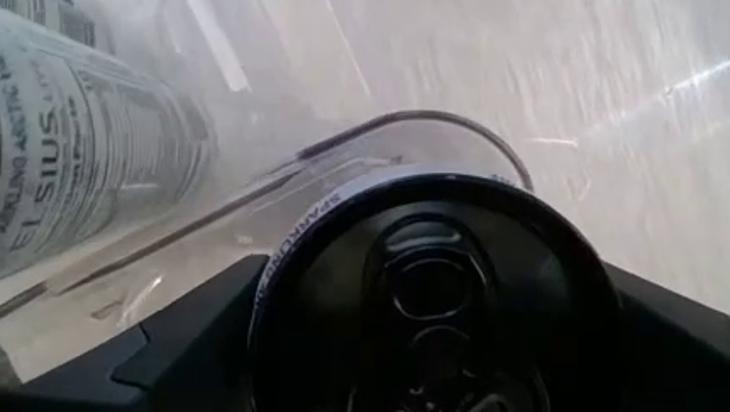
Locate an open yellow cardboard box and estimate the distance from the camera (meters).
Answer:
No open yellow cardboard box in view, so I can't say.
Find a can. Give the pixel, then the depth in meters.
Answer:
(439, 326), 0.082 metres
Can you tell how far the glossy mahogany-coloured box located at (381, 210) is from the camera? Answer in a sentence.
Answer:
No glossy mahogany-coloured box in view, so I can't say.
